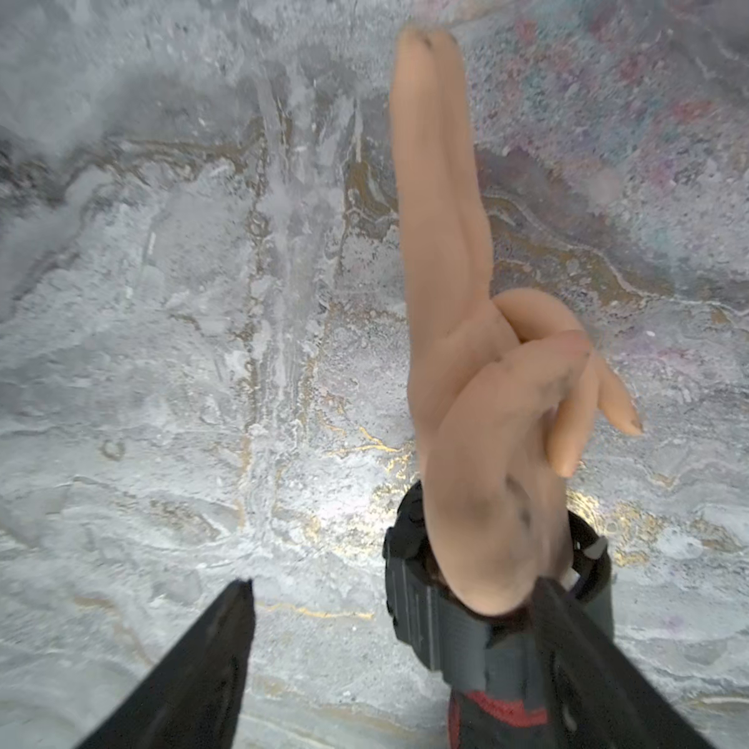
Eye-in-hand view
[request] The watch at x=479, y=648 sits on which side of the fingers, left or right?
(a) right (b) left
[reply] a
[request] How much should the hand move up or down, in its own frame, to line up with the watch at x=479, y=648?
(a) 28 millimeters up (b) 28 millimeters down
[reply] b
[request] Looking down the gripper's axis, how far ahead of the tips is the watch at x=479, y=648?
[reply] 8 millimeters.
